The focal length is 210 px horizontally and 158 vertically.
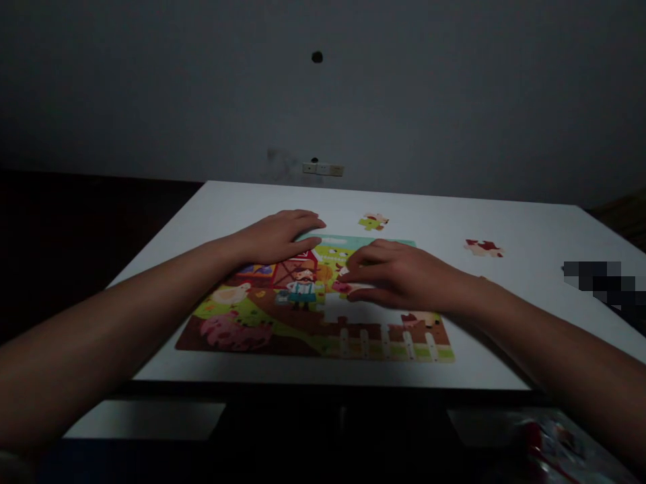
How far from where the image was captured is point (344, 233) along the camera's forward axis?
14.74 inches

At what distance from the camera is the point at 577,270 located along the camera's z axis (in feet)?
1.079

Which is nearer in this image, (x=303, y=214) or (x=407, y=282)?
(x=407, y=282)

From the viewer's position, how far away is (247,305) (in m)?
0.270

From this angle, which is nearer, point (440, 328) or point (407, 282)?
point (407, 282)

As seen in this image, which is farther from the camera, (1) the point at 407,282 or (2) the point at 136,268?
(2) the point at 136,268

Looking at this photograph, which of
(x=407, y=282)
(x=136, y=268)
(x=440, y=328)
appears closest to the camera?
(x=407, y=282)

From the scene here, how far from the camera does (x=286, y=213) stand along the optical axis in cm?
35.4

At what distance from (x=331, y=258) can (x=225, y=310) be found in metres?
0.170

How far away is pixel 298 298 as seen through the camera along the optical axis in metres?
0.280

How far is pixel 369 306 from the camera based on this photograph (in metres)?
0.276

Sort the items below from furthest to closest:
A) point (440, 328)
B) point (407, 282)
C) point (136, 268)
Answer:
point (136, 268) > point (440, 328) > point (407, 282)

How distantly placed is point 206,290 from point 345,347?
0.189 metres

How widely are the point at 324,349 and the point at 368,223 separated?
0.902 feet

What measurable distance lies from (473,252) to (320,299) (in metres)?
0.289

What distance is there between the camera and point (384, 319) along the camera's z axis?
26.5cm

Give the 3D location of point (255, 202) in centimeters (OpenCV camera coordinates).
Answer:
(-13.0, -10.2, 40.4)

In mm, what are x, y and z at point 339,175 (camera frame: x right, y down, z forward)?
(105, -555, 1289)

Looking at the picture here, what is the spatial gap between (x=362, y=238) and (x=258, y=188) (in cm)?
26.7

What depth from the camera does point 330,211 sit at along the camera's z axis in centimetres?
41.3

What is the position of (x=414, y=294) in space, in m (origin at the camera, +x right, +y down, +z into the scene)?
(0.101, 0.076, 0.227)

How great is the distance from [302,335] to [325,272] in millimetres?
109

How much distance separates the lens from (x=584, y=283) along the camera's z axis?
322 millimetres
